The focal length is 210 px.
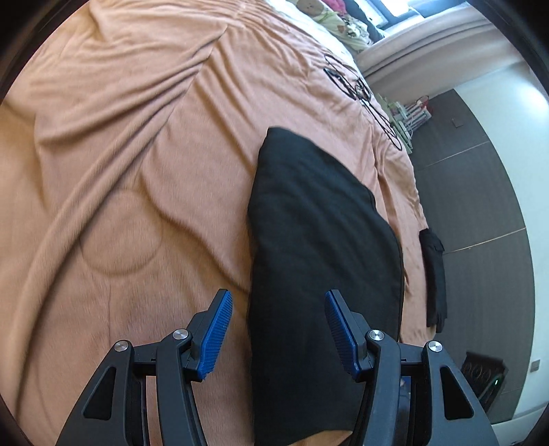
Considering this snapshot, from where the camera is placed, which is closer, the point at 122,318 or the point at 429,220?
the point at 122,318

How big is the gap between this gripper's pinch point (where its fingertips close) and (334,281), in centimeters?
4.6

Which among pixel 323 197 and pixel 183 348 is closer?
pixel 183 348

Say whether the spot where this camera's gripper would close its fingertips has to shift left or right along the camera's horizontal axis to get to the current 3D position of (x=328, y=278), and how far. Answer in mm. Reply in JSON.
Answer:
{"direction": "right", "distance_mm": 37}

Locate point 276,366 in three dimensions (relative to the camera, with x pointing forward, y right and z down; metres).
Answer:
(0.108, 0.000, 0.077)

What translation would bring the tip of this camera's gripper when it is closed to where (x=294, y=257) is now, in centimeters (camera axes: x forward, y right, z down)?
(0.6, 1.2, -2.1)

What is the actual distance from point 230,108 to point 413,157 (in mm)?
1738

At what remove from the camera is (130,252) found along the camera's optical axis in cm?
9.7

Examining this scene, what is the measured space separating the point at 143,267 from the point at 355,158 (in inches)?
13.93

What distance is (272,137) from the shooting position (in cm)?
17.7

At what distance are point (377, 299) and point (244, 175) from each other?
16.1 cm

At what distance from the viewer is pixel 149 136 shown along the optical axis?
0.12 metres

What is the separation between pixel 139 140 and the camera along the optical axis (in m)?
0.11

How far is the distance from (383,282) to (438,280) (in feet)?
1.57

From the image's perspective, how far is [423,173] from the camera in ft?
4.22

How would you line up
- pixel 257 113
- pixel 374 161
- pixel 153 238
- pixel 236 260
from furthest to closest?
pixel 374 161 → pixel 257 113 → pixel 236 260 → pixel 153 238

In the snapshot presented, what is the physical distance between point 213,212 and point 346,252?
0.11m

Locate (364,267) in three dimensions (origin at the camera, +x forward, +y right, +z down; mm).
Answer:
(171, 76, 26)

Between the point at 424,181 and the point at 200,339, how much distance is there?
1.75 meters

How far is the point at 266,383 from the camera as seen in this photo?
0.10 meters

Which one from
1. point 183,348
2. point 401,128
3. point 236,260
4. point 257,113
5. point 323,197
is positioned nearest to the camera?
point 183,348

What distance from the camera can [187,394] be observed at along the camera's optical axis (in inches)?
1.87

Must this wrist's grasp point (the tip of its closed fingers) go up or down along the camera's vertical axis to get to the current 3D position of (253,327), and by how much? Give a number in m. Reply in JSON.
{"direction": "down", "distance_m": 0.020}

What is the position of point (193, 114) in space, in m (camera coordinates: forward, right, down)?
(0.148, -0.072, -0.105)

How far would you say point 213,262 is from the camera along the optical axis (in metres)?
0.13

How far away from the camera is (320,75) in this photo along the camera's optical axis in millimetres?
330

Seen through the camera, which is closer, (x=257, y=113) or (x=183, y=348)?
(x=183, y=348)
